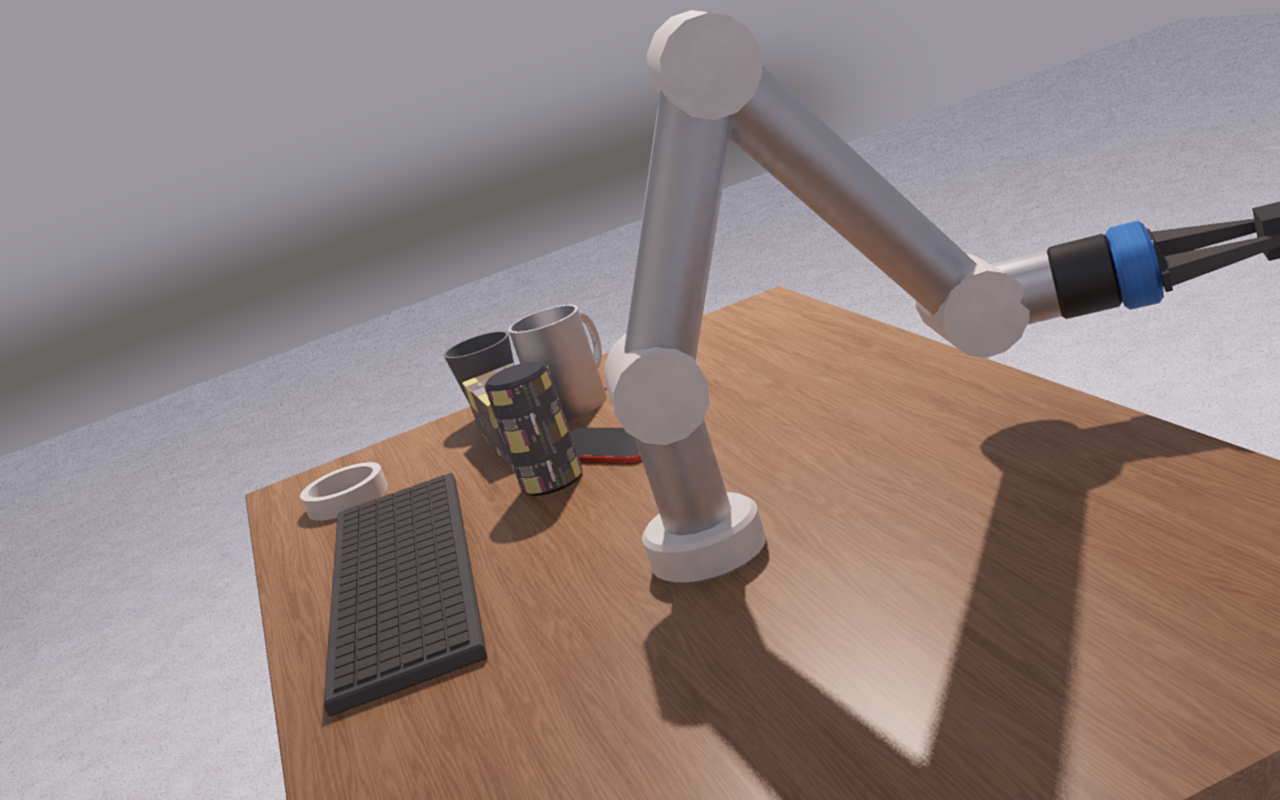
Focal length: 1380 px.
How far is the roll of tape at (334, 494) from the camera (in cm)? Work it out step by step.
Real size: about 9.1 cm
Edges: (305, 508), (382, 472)
Size in the image = sqrt((382 - 305)^2 + (508 - 472)^2) = 85 px
Depth = focal length * real size / size in the image = 1380 * 9.1 / 85 = 147.7 cm
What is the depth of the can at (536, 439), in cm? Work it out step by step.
Real size: about 13.1 cm
Edges: (512, 366), (554, 491)
Size in the image = sqrt((554 - 512)^2 + (491 - 366)^2) = 132 px
Depth = focal length * real size / size in the image = 1380 * 13.1 / 132 = 137.0 cm
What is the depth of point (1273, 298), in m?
3.129
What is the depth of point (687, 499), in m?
1.085
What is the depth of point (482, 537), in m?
1.320
